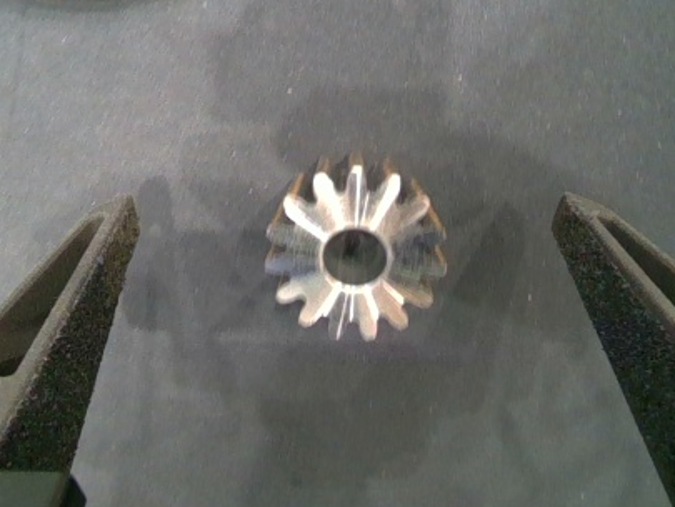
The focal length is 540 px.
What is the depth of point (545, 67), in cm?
13.1
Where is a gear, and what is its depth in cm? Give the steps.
Position in the image: (357, 235)
Edges: (325, 315), (396, 172)
Size in pixels = sqrt((396 - 325)**2 + (315 - 172)**2) = 160 px
Physical size ~ 3.8 cm
Depth = focal length * physical size / size in pixels = 540 * 3.8 / 160 = 12.8 cm
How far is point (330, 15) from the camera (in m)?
0.13
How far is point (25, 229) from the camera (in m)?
0.16
